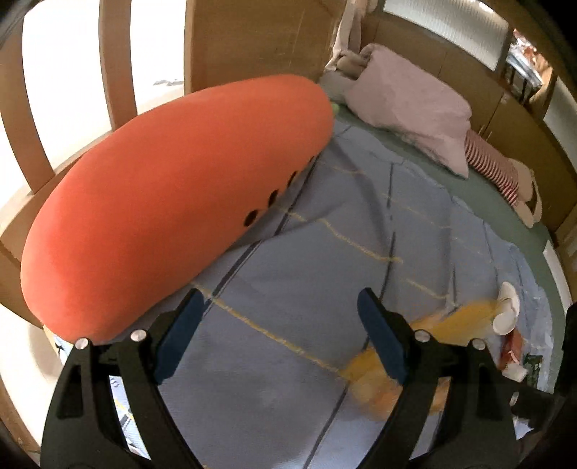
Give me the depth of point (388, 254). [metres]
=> Depth: 0.279 metres.
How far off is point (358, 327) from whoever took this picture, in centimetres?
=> Somewhere near 21.3 centimetres.
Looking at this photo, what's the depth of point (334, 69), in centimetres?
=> 68.2 centimetres from the camera.
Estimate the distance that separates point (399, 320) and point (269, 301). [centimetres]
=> Estimated: 15.4 centimetres.
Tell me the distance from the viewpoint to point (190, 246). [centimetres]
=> 16.1 centimetres or so.
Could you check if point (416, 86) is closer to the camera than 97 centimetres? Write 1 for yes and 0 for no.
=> 1
